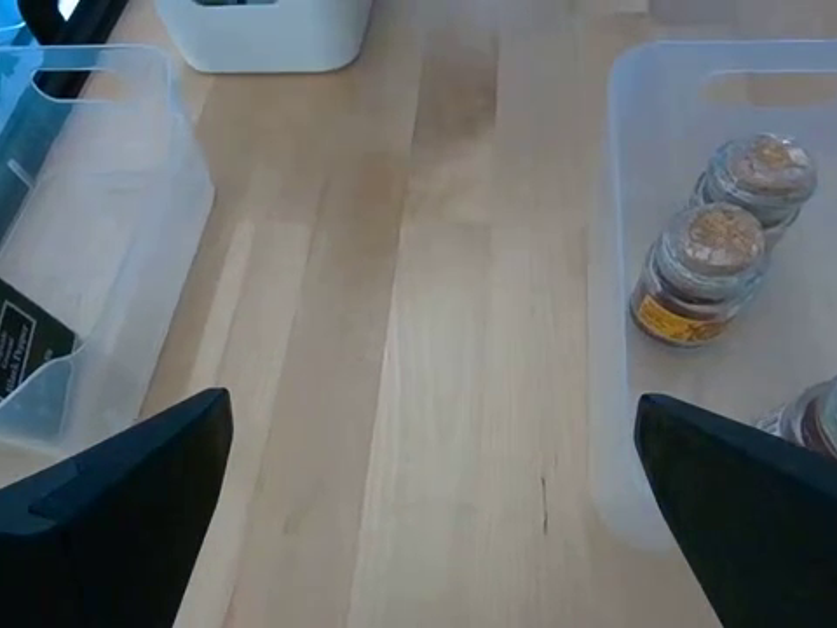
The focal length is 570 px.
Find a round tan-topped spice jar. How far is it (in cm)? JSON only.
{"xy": [705, 259], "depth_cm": 20.3}
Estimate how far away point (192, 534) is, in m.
0.090
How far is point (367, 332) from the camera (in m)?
0.277
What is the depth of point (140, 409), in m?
0.272
